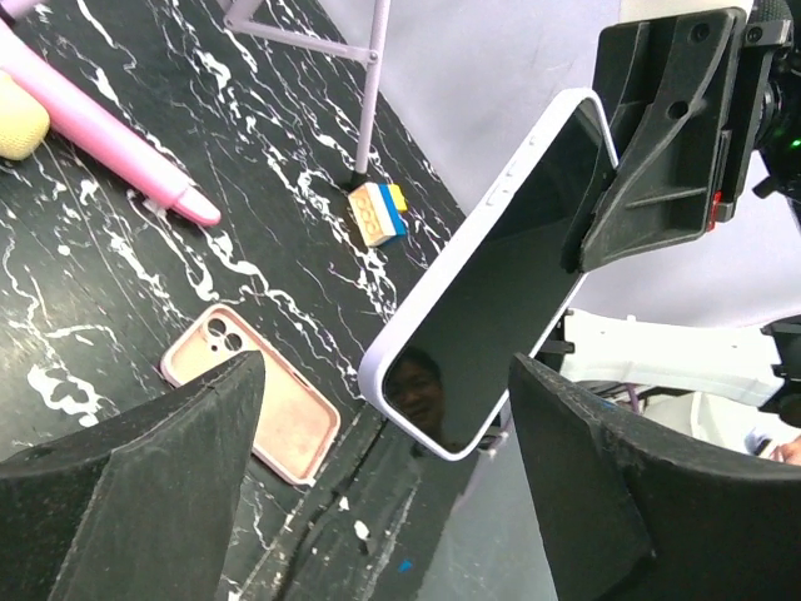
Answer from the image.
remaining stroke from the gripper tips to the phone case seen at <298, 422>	11 cm
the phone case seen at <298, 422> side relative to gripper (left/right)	Left
